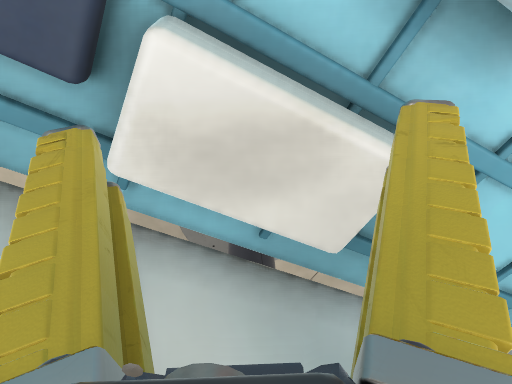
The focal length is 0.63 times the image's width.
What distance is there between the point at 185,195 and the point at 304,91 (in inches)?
3.69

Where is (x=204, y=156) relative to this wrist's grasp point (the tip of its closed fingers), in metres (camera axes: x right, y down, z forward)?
(-0.025, -0.004, 0.037)

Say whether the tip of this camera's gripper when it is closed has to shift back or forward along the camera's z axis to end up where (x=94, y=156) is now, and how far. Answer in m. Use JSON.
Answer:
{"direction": "back", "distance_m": 0.030}

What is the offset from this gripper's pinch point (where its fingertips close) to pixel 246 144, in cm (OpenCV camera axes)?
(-0.2, -1.0, 3.4)

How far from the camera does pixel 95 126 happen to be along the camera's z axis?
218 mm

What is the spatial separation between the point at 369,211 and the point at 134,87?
0.157 metres

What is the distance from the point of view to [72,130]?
12.9cm

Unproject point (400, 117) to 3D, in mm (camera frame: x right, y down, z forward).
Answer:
(53, -27, 120)

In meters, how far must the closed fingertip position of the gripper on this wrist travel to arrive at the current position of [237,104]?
0.035

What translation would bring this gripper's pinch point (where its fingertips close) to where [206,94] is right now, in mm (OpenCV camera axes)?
(-21, -32, 16)

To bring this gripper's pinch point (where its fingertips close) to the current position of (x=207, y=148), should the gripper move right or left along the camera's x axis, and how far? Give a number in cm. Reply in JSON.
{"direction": "left", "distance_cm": 2.3}

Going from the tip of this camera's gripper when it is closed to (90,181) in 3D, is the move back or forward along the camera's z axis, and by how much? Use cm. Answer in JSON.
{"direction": "back", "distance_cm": 4.2}

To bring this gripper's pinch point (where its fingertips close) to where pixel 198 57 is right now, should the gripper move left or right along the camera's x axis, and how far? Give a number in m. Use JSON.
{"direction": "left", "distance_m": 0.023}

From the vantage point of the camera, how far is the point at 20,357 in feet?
0.201

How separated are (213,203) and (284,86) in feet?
0.267

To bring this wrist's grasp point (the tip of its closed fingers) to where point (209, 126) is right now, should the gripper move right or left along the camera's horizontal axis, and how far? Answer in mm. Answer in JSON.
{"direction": "left", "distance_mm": 21}

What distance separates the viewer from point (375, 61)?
19.9cm

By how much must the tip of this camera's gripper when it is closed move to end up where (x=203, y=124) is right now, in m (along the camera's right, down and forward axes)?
(-0.024, -0.019, 0.026)

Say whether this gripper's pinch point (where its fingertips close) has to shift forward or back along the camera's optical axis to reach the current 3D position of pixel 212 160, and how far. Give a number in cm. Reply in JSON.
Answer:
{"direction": "forward", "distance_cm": 3.9}

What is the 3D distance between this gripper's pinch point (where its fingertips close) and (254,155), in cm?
3.8
